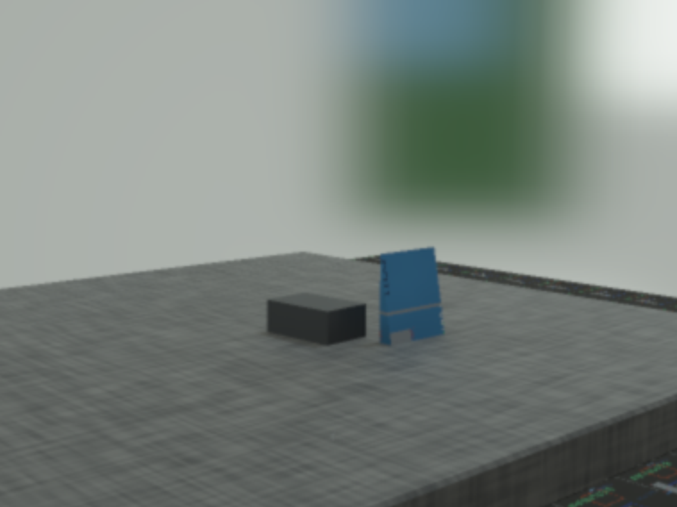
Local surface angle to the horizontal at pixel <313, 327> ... 90°
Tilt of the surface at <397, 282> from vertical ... 11°
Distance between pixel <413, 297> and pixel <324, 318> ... 5.9 cm
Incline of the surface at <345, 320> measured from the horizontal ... 90°
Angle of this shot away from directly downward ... 82°
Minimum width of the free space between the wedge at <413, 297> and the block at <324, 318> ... 1.7 cm
